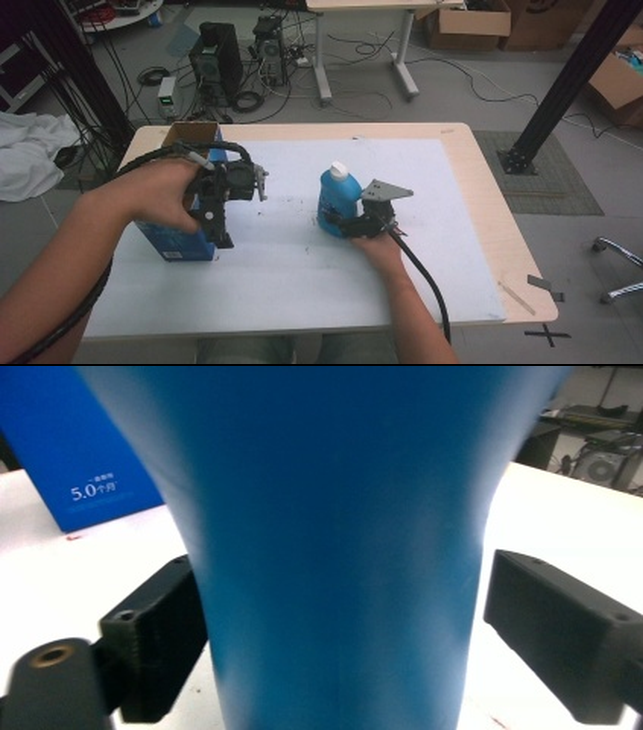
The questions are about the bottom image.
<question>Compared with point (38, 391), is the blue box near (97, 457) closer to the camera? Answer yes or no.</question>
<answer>no</answer>
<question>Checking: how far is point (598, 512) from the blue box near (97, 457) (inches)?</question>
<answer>Estimated: 16.0 in.</answer>
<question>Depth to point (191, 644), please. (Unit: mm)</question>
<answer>Maybe 80 mm.</answer>
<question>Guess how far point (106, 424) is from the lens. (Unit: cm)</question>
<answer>Estimated at 25.7 cm.</answer>
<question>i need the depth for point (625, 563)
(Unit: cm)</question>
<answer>It's about 20.9 cm away.</answer>
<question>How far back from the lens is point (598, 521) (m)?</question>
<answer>Roughly 0.252 m.</answer>
